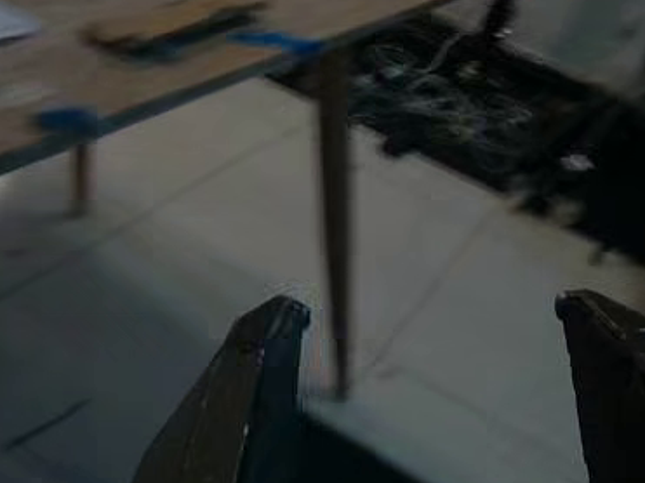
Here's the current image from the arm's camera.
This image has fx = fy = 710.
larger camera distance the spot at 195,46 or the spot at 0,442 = spot at 0,442
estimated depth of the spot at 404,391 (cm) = 114.3
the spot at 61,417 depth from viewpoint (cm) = 97.9
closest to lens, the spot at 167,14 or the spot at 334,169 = spot at 167,14
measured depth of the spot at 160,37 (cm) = 48.6
